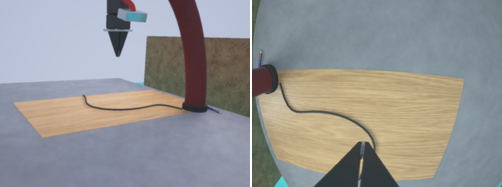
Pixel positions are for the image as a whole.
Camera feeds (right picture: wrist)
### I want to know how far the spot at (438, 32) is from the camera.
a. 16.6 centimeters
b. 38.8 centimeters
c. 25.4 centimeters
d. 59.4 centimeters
c

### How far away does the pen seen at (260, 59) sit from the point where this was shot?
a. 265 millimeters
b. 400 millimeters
a

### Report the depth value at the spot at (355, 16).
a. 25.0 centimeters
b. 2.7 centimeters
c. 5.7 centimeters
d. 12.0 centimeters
a

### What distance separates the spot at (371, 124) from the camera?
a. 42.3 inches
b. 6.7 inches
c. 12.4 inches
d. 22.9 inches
c

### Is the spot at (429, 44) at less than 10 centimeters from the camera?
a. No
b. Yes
a

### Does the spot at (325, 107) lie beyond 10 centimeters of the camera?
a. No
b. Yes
b

